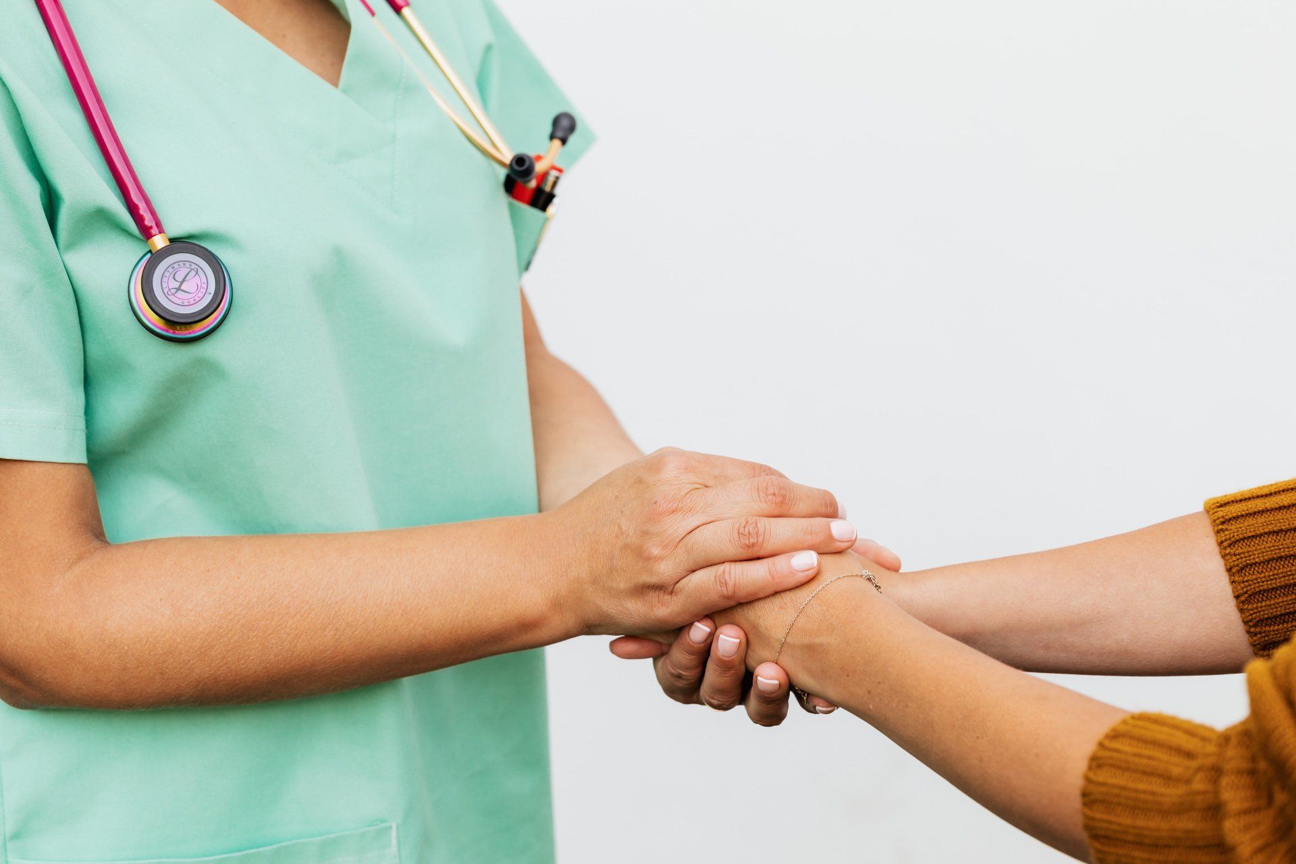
How far does the camera sit from the thin gold bracelet at pixel (817, 593)?
A) 131.1 cm B) 70.9 cm
Answer: B
Quick one: depth of the spot at pixel (408, 420)?
A) 38.8 cm B) 225.3 cm C) 69.8 cm D) 125.4 cm
Answer: C
How far apart, point to point, are the spot at pixel (408, 420) and the thin gold bracelet at pixel (817, 593)?
A) 2.7 cm B) 18.0 cm C) 5.1 cm D) 9.6 cm
Answer: B
Let me know the depth of the spot at pixel (298, 507).
A) 95.5 cm B) 65.9 cm C) 45.5 cm D) 138.3 cm
Answer: B
What distance separates the spot at pixel (237, 670) from the spot at pixel (298, 507)?
A) 6.8 cm B) 4.4 cm
Answer: A
